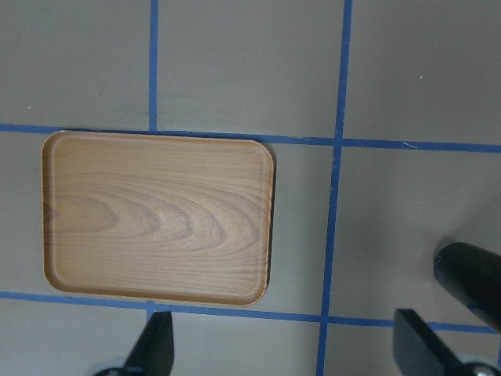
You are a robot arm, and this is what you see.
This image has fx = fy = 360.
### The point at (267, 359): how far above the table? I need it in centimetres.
The point at (267, 359) is 0.0 centimeters above the table.

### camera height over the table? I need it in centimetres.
The camera is 47.9 centimeters above the table.

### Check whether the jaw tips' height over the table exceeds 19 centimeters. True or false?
true

